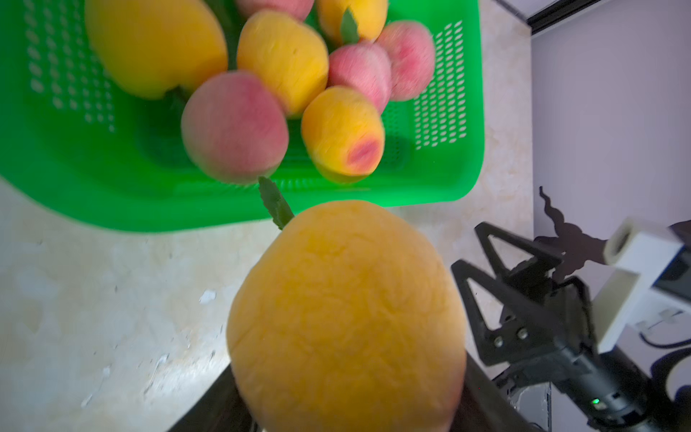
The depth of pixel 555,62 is 0.584 m.
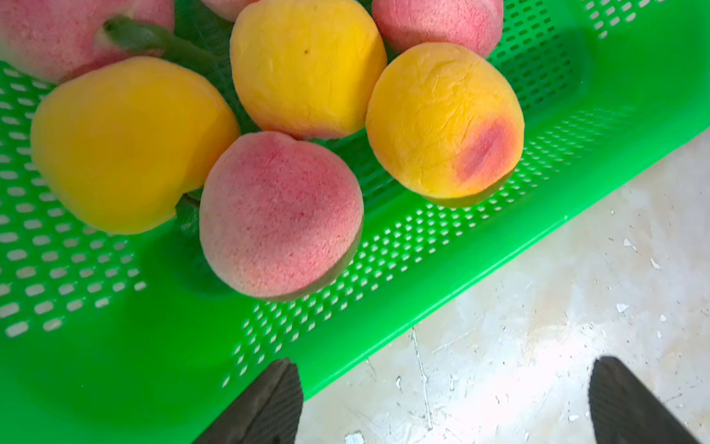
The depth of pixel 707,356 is 0.267 m.
